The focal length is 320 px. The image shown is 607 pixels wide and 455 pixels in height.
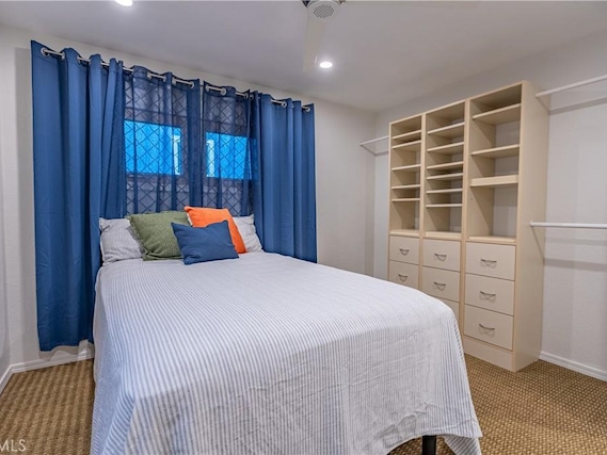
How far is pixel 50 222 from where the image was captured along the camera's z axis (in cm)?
212

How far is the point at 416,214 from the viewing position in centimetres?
348

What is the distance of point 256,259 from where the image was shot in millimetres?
2234

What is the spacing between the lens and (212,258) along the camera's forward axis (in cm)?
212

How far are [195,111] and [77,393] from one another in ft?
6.93

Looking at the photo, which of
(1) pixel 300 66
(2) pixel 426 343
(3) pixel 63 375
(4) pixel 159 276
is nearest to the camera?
(2) pixel 426 343

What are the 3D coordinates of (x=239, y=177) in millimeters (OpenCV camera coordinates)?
(-577, -450, 2901)

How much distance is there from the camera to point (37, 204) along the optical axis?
208cm

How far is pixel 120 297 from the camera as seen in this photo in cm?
131

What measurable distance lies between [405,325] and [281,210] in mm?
2050

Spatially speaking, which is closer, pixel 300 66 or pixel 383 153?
pixel 300 66

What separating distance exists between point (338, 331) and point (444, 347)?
1.75ft

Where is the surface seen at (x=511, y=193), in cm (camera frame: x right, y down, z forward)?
(165, -27, 262)

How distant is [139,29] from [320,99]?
186 centimetres

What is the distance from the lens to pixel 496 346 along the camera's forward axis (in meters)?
2.34

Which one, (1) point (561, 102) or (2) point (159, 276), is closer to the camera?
(2) point (159, 276)

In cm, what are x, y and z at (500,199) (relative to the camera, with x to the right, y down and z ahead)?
(160, -23, 269)

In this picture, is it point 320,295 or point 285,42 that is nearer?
point 320,295

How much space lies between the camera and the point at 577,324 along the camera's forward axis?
7.54 ft

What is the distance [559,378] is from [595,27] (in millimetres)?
2292

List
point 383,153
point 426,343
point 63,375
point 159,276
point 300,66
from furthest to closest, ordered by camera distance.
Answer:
1. point 383,153
2. point 300,66
3. point 63,375
4. point 159,276
5. point 426,343

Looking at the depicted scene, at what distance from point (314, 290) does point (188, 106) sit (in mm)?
2014

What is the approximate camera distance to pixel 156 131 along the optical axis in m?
2.47
